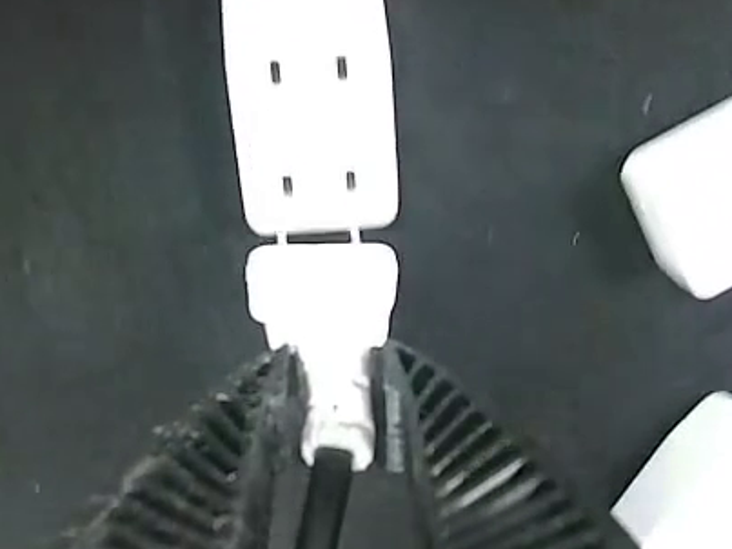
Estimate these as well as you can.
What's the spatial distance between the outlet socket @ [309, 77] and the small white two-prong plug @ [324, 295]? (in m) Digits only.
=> 0.040
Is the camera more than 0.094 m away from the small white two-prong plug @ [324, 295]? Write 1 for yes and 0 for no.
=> 1
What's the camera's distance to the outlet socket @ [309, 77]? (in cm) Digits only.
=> 14.7
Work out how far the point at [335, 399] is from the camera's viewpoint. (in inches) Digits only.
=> 5.2
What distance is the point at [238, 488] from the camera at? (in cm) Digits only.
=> 10.1
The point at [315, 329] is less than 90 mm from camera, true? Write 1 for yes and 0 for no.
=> 0
